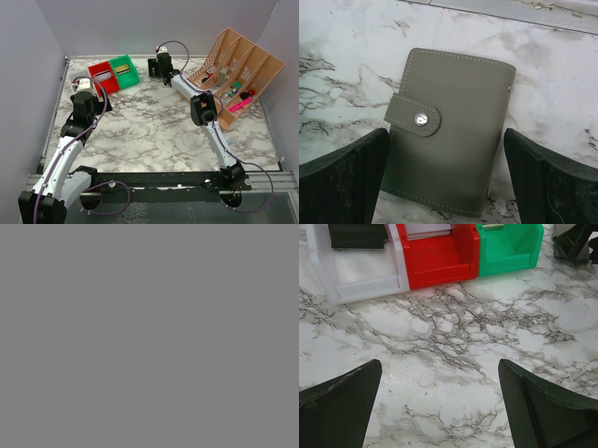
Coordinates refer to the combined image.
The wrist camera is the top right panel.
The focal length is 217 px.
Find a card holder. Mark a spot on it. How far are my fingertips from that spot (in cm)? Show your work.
Where the fingertips would meet: at (445, 133), depth ≈ 14.9 cm
Card holder: at (449, 134), depth ≈ 14.4 cm
Ahead = object depth - fingertip depth = 14.4 - 14.9 = -0.5 cm
Right of the fingertips ≈ 0.3 cm
Down from the fingertips ≈ 0.0 cm
Distance = sqrt(ahead^2 + right^2 + down^2) = sqrt((-0.5)^2 + 0.3^2 + 0.0^2) = 0.6 cm
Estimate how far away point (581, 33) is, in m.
0.173
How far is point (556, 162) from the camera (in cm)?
8.5
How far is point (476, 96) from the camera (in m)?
0.149
